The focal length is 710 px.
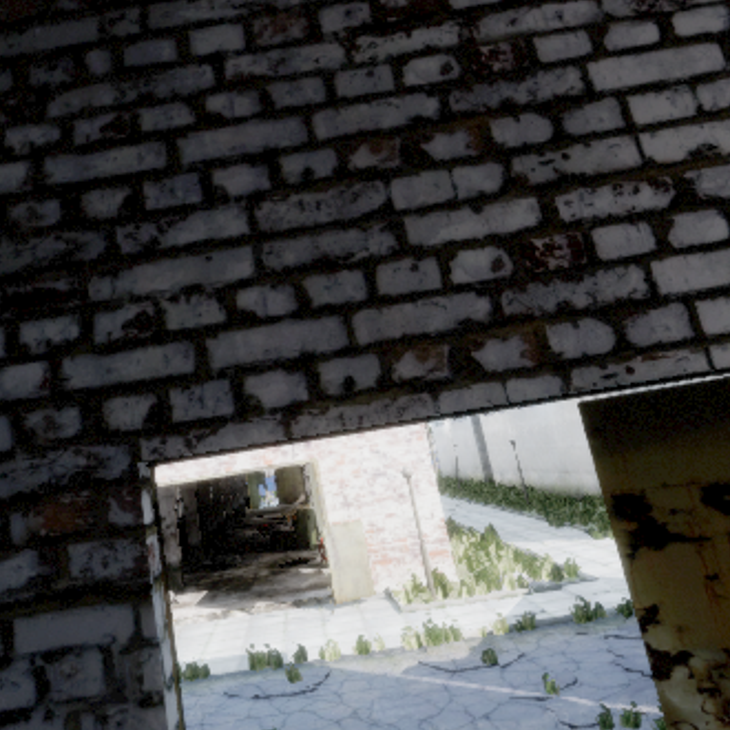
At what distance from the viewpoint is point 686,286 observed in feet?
14.2

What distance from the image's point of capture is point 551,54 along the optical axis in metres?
4.44

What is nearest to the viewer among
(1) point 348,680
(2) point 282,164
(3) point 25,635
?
(3) point 25,635

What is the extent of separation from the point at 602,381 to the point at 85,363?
2888mm

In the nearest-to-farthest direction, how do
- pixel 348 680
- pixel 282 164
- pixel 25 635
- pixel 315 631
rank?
1. pixel 25 635
2. pixel 282 164
3. pixel 348 680
4. pixel 315 631

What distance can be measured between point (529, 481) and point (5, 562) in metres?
44.9

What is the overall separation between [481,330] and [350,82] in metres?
1.71

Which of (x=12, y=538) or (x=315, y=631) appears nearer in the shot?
(x=12, y=538)

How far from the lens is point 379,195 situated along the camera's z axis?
166 inches

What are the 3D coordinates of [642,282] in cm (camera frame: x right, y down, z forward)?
(151, -50, 430)

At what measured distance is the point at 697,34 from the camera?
4540 millimetres

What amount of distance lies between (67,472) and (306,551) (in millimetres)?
30154

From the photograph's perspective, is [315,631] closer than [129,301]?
No

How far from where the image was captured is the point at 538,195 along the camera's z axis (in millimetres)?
4307

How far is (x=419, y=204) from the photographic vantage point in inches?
166

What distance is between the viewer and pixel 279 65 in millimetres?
4255

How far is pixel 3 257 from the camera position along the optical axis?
12.9 ft

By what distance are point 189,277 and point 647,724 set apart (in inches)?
396

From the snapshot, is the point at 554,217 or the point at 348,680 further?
the point at 348,680

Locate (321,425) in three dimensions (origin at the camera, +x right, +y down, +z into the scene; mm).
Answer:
(-267, 316, 4013)

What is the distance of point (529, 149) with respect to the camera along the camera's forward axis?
4.34 meters

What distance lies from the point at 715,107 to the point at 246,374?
320 cm

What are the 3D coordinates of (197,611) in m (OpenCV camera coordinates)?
(-5.34, 7.53, 22.51)
